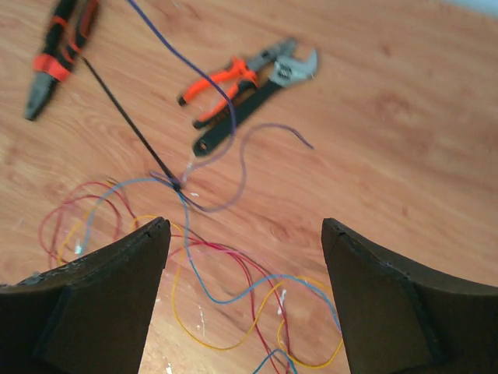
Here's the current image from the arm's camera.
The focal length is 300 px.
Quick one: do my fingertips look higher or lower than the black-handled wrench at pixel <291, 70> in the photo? The fingertips are lower in the photo.
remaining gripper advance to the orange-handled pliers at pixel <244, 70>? About 10.2 inches, forward only.
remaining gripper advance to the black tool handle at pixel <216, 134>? About 7.9 inches, forward only.
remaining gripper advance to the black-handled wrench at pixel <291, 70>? About 10.3 inches, forward only.
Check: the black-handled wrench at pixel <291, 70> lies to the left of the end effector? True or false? false
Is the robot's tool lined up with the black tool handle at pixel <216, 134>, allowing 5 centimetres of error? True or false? false
